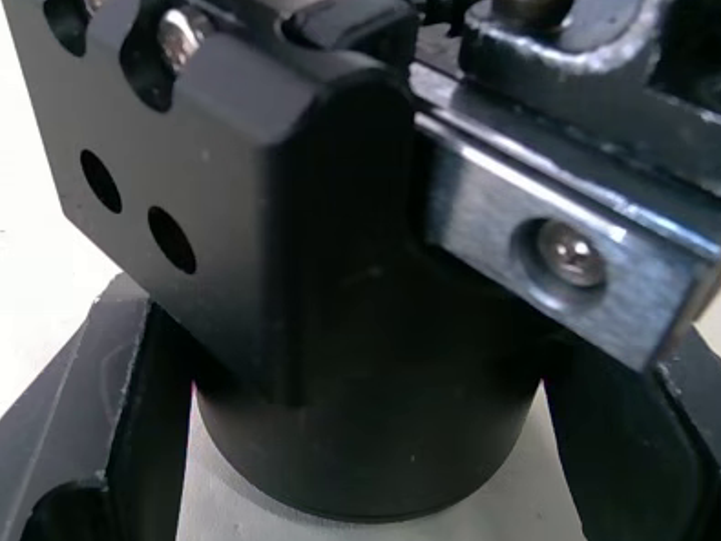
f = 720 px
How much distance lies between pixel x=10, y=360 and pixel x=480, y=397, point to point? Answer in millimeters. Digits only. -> 71
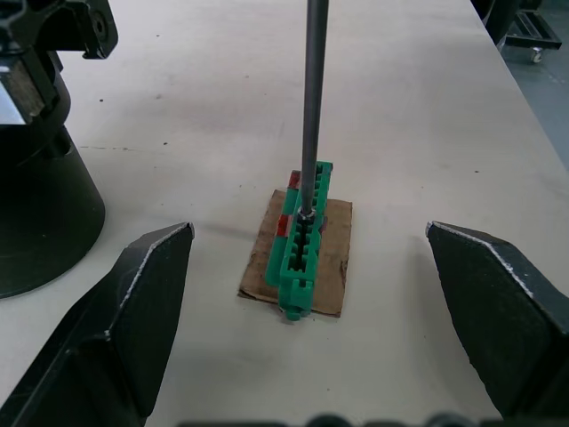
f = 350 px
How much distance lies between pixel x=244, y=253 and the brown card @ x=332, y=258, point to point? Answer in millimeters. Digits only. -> 27
